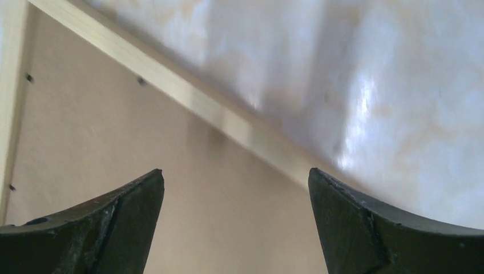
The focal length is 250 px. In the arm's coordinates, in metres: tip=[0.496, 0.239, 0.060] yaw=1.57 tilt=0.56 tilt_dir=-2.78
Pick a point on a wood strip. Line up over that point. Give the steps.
Wood strip: pixel (229, 118)
Spot straight below the gripper: (245, 152)
Offset right in the picture ≈ -0.011 m
Offset up in the picture ≈ 0.025 m
Picture right, in the arm's axes = (cos(yaw), sin(yaw)) = (cos(1.57), sin(1.57)) = (0.001, 1.000)
Picture up, in the arm's axes = (-sin(yaw), cos(yaw)) = (-1.000, 0.001)
Move = offset right × picture right + offset up × picture up = -0.011 × (0.001, 1.000) + 0.025 × (-1.000, 0.001) = (-0.025, -0.011) m
Goal = tip + move = (0.496, 0.239) + (-0.025, -0.011) = (0.471, 0.228) m
Length of the move = √((-0.025)² + (-0.011)²) = 0.027 m
Lined up to begin with (within 0.02 m)? 0.027 ≥ 0.02, so no
